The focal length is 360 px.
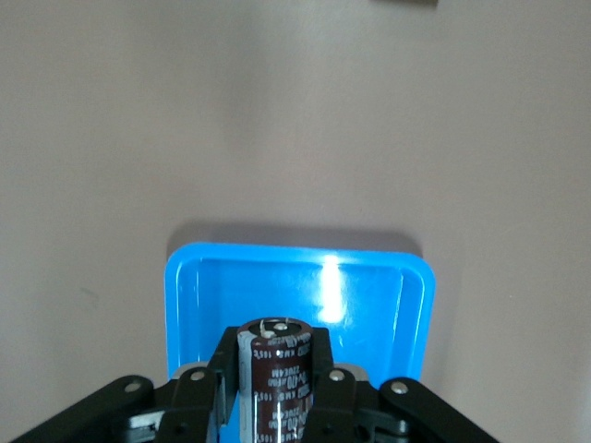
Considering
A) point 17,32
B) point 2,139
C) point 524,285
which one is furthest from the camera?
point 524,285

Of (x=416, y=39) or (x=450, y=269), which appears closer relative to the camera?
(x=416, y=39)

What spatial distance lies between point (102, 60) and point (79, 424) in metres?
0.33

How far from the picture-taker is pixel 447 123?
13.45 inches

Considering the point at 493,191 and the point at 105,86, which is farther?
the point at 493,191

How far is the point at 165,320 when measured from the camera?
15.13 inches

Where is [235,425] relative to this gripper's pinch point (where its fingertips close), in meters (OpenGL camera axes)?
(-0.036, -0.085, -0.096)

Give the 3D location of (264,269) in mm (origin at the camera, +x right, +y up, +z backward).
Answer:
(-35, -45, -371)

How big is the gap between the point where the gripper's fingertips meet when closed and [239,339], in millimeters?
34

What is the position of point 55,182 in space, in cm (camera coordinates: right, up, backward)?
(-23.6, 4.2, -34.5)

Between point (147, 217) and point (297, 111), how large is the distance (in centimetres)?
18.1

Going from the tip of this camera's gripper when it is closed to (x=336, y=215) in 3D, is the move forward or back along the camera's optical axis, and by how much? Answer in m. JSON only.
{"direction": "forward", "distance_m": 0.197}

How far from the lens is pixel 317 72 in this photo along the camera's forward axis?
327 mm

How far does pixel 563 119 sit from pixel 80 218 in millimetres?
484

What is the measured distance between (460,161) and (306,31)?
0.19 m

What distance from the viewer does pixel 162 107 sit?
0.33 metres

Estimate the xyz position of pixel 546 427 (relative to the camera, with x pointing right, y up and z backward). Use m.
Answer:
(0.303, -0.248, -0.435)

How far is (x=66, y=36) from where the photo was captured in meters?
0.31

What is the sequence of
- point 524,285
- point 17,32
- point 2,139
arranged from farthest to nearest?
point 524,285 > point 2,139 > point 17,32

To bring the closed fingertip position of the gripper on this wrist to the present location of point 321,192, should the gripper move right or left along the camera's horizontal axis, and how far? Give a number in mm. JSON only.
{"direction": "right", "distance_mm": 33}

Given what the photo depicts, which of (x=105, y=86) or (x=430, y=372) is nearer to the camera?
(x=105, y=86)

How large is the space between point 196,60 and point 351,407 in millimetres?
319

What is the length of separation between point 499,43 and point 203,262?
0.35m

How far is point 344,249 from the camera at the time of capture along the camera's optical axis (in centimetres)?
37.0

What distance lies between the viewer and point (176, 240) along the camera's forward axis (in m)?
0.36

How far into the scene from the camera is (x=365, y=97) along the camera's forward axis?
334 mm

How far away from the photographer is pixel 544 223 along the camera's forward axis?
36.9 centimetres
